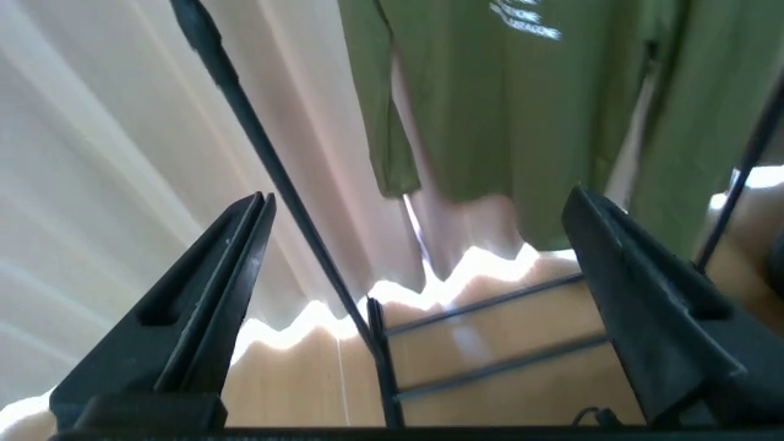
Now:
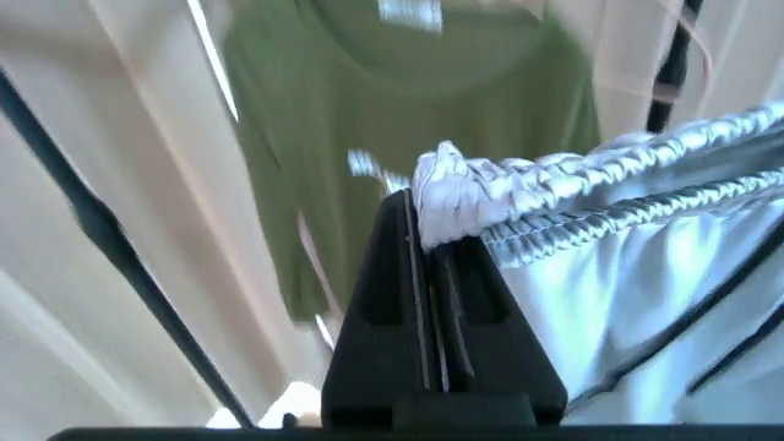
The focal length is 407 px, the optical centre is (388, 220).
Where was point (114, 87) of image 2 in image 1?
out of view
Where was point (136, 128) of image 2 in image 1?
out of view
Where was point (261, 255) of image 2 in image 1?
[350, 118]
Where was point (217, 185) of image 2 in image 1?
[304, 31]
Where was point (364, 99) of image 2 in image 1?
out of view
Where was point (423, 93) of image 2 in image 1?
out of view
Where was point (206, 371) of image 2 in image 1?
[304, 221]
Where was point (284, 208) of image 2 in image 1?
[378, 43]
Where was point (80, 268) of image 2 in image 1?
[179, 127]
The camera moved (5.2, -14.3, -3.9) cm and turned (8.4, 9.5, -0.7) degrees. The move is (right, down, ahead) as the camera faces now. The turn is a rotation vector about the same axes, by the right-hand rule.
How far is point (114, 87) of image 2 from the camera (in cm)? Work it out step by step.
Same point in image 1: out of view, so can't triangulate
Depth: about 54.7 cm
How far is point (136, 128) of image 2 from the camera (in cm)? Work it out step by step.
Same point in image 1: out of view, so can't triangulate
Depth: about 58.4 cm
